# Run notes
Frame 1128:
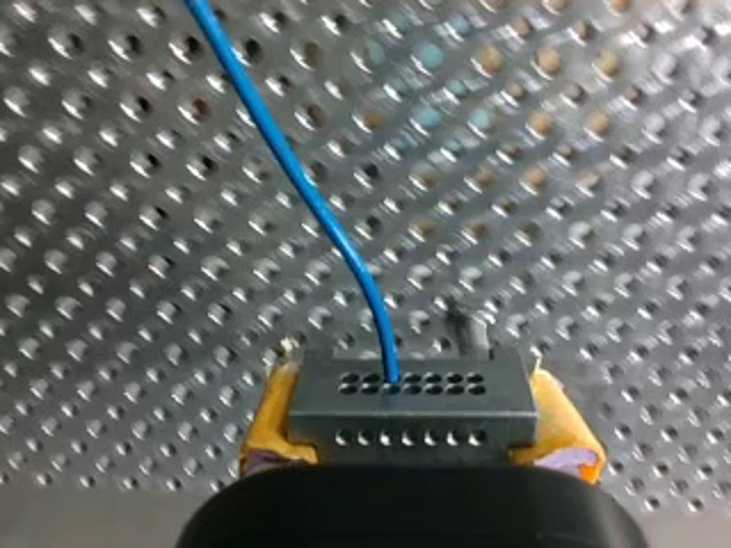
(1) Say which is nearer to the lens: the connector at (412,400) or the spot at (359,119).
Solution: Between the connector at (412,400) and the spot at (359,119), the one closer to the camera is the connector at (412,400).
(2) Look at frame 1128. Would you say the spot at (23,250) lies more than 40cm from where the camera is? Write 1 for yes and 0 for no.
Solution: 0
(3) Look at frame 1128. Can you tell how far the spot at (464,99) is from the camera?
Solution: The camera sees the spot at (464,99) at a depth of 23.8cm.
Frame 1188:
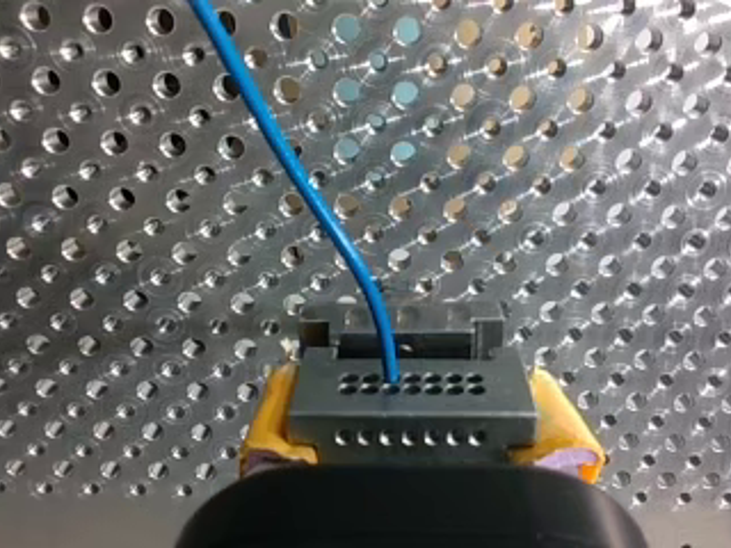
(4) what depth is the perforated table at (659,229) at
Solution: The camera is separated from the perforated table at (659,229) by 25.3cm.
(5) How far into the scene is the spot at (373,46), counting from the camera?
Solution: From where the picture was taken, the spot at (373,46) is about 23.2cm away.
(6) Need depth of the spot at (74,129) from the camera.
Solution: From the lens, the spot at (74,129) is about 24.6cm away.
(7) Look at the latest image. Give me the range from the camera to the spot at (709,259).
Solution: Seen from the camera, the spot at (709,259) lies at a depth of 25.7cm.
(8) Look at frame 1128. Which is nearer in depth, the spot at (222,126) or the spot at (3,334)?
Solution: Of the spot at (222,126) and the spot at (3,334), the camera is closer to the spot at (222,126).
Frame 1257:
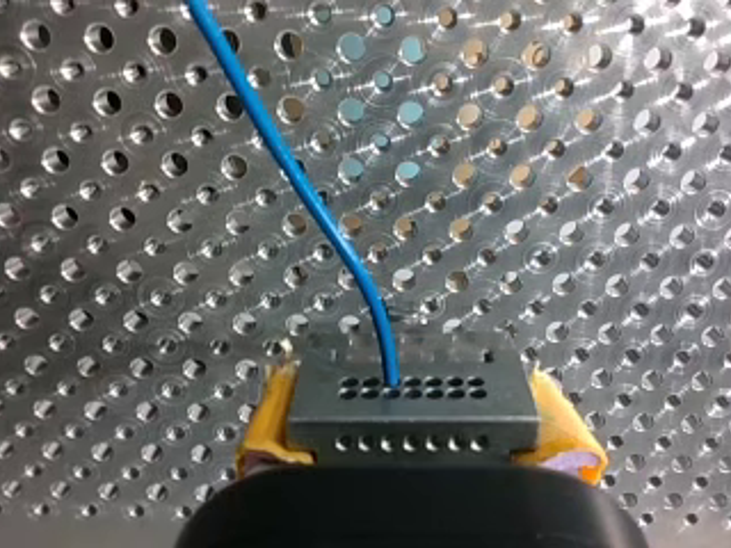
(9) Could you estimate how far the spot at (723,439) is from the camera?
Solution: The spot at (723,439) has a depth from the camera of 28.0cm.
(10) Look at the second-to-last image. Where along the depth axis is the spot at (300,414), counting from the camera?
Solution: Judging by eye, the spot at (300,414) is 11.4cm from the camera.
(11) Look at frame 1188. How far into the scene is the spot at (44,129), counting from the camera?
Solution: The distance between the lens and the spot at (44,129) is 24.6cm.
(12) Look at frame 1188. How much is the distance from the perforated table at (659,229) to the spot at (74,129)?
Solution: A straight line from the perforated table at (659,229) to the spot at (74,129) would be 21.3cm long.
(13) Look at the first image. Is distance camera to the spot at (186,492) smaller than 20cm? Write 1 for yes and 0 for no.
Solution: 0
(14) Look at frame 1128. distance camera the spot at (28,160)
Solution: The distance between the lens and the spot at (28,160) is 25.8cm.
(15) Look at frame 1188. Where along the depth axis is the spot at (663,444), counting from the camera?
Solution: The z-distance from the camera to the spot at (663,444) is 28.9cm.
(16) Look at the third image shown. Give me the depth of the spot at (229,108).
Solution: The range from the camera to the spot at (229,108) is 23.9cm.
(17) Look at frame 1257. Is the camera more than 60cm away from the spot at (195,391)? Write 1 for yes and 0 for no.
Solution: 0
